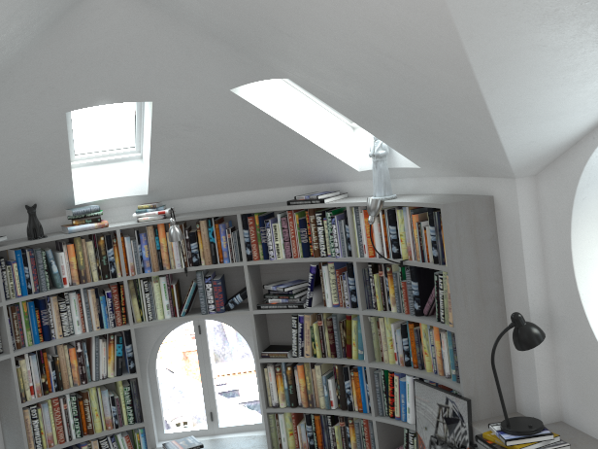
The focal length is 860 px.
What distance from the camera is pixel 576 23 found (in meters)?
3.27

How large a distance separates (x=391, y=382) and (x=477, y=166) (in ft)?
5.69

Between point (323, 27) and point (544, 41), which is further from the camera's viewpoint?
point (323, 27)

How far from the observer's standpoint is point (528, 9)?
306cm

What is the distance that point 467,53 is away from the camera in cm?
329

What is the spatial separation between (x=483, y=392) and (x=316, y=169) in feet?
6.45

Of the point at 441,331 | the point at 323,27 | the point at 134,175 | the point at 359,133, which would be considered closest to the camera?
the point at 323,27

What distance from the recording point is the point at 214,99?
5593 mm

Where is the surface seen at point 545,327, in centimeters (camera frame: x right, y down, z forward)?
(144, 60, 523)

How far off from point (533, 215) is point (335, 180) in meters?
1.73

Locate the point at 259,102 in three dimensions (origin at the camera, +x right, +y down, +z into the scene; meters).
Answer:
(-0.26, -0.80, 5.62)

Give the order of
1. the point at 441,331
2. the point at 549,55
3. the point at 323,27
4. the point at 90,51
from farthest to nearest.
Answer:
the point at 441,331 > the point at 90,51 > the point at 323,27 > the point at 549,55

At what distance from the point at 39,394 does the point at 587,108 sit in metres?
4.26

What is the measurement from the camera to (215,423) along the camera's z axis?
718cm

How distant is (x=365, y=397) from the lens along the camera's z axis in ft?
20.7

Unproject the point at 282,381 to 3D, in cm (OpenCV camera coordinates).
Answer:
(-13, 119, 661)

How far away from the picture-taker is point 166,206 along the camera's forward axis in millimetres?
6854

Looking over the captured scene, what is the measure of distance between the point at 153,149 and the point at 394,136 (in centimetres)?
181

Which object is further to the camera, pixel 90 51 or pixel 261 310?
pixel 261 310

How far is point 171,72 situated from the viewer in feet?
17.5

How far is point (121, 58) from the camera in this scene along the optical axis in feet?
16.9

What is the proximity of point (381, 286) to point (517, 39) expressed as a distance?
300 cm
